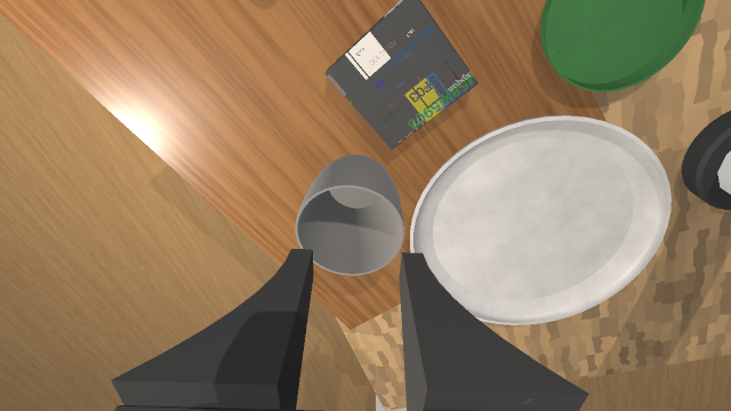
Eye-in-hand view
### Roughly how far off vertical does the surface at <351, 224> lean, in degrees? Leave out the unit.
14

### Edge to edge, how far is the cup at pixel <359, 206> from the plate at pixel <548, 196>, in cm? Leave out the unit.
2.2

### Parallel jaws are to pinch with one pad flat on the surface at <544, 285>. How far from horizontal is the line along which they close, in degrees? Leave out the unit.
90

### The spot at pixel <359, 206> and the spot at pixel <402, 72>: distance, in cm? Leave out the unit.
13.1

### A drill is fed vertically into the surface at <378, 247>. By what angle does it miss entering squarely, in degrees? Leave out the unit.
87

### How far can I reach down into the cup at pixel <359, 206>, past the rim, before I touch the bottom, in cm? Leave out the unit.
8.0

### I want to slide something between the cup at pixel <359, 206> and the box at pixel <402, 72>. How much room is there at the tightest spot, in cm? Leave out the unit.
1.5

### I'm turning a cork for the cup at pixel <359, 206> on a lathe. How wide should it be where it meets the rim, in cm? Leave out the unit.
7.6

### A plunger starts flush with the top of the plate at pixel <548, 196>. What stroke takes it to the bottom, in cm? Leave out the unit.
1.4

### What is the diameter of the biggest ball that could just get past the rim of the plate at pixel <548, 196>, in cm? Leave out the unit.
22.2

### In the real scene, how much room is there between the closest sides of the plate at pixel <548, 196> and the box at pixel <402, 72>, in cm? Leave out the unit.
3.8

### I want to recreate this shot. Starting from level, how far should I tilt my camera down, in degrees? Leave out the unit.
59

